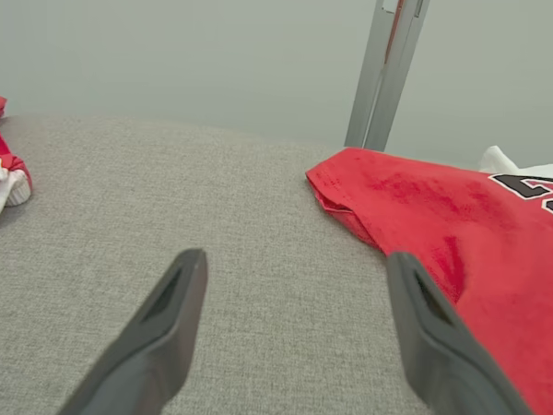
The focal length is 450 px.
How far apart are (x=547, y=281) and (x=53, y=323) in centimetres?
26.7

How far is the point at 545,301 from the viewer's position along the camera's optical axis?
23.8 centimetres

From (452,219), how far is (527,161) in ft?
1.931

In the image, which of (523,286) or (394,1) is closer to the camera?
(523,286)

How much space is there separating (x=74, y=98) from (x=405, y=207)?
2.112 ft

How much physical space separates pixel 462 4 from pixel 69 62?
0.615 metres

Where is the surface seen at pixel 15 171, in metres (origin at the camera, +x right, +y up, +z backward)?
(-0.170, 0.023, -0.294)

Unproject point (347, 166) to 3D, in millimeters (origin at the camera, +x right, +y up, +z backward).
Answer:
(56, 32, -356)

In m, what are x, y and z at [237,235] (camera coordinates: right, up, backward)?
(-0.025, -0.019, -0.296)

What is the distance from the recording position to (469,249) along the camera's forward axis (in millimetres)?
268

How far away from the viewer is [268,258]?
0.280 meters

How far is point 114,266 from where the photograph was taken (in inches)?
10.22

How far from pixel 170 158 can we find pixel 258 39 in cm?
39.8

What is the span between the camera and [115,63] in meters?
0.736

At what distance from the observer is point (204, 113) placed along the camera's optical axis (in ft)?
2.541

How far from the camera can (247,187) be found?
356 millimetres

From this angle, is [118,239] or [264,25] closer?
[118,239]

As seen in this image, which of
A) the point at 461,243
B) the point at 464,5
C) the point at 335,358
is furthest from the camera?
the point at 464,5

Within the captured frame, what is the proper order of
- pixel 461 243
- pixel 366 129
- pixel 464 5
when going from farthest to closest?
pixel 366 129
pixel 464 5
pixel 461 243

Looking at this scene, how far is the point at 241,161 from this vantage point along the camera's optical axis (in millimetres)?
398

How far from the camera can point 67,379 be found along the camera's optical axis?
7.71 inches

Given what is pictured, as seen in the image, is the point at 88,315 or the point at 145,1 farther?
the point at 145,1

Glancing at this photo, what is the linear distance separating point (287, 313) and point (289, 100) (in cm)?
56.7
